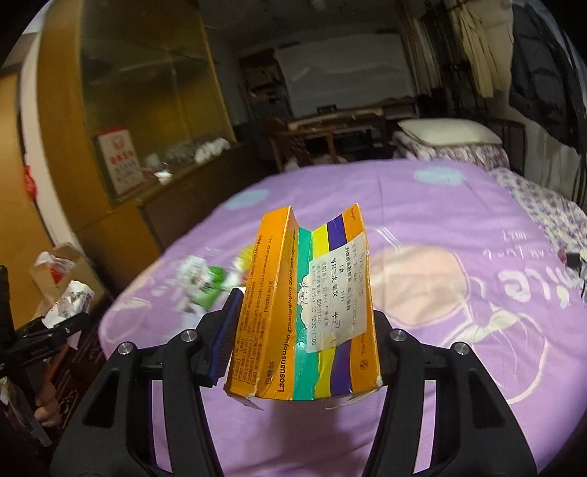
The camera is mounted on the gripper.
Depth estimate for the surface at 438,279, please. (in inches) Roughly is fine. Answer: About 10 inches from the camera.
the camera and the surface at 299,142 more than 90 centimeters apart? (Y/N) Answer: Y.
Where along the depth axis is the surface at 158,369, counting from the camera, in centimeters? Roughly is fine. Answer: The camera is 6 centimeters from the surface at 158,369.
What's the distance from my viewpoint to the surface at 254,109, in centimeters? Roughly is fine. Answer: I'd say 319 centimeters.
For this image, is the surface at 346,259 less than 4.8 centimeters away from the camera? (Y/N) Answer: N.
